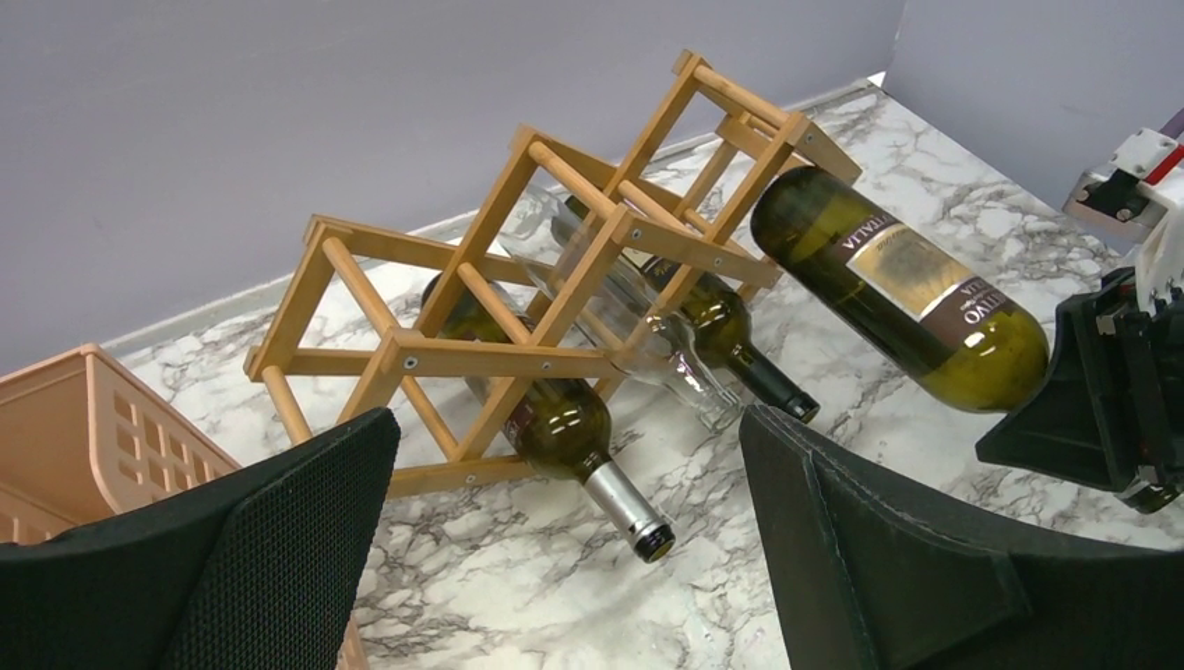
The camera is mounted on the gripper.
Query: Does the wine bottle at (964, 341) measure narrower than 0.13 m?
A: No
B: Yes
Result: B
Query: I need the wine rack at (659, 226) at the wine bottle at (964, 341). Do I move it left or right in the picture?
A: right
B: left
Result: A
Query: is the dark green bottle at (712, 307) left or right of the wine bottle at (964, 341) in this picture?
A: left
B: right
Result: A
